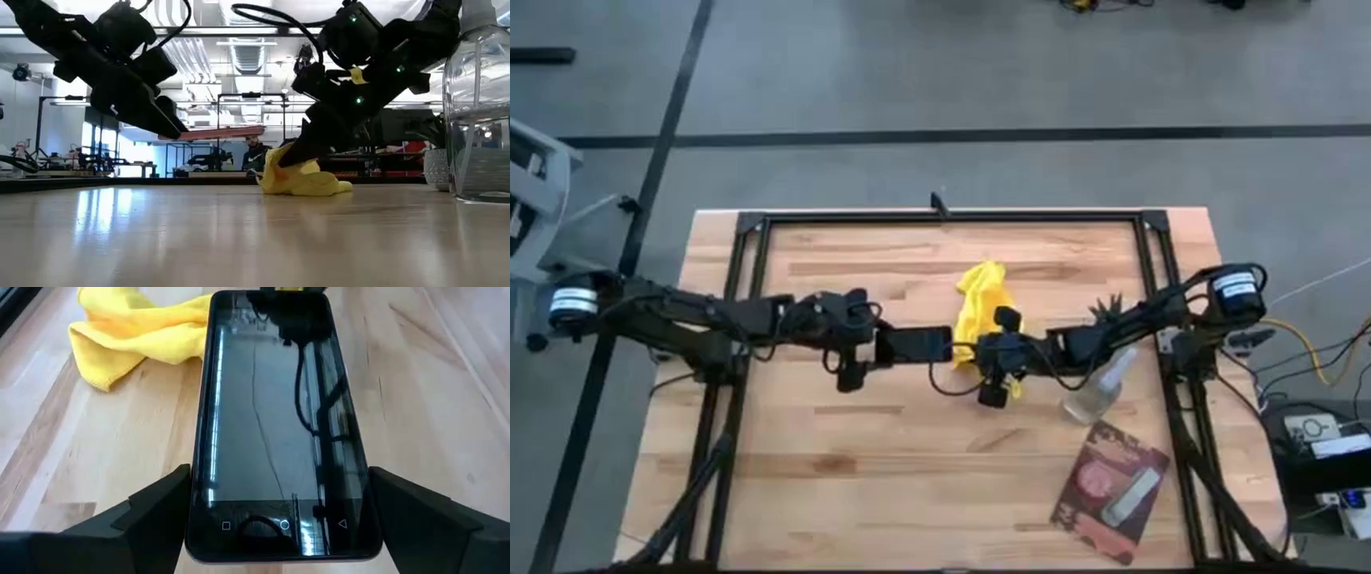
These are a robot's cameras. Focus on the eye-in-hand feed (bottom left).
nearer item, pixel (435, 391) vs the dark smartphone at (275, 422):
The dark smartphone at (275, 422).
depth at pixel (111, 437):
22.6 cm.
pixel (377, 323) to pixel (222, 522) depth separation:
19.1 cm.
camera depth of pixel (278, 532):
8.9 cm.
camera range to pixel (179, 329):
23.7 cm.
